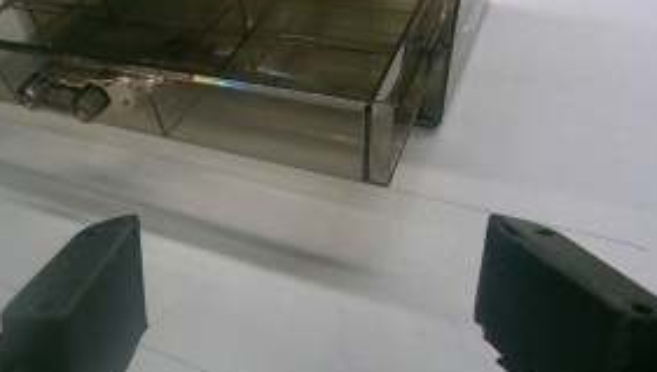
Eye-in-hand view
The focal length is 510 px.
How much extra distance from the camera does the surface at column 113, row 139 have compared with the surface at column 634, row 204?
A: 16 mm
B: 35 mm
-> B
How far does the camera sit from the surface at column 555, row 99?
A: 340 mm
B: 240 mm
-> B
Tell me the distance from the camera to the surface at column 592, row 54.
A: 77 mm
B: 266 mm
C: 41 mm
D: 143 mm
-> B
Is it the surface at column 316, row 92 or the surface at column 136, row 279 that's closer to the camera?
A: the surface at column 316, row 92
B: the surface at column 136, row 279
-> B
